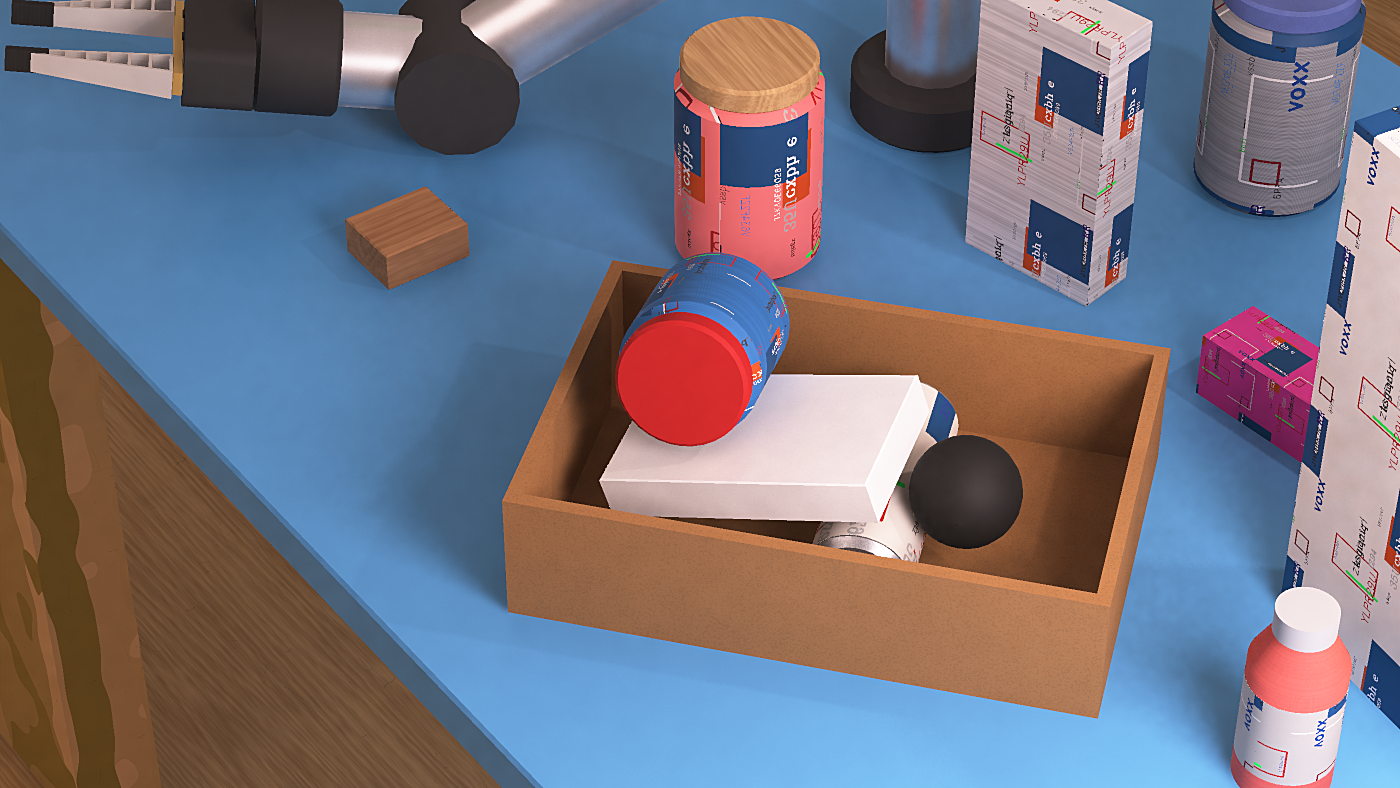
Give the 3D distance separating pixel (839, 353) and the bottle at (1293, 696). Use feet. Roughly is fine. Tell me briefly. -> About 1 ft.
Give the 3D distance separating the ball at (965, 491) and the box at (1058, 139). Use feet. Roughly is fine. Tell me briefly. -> About 1 ft.
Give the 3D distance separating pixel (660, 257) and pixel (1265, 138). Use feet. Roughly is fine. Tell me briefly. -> About 1 ft.
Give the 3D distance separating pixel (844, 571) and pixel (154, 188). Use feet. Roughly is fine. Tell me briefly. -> About 2 ft.
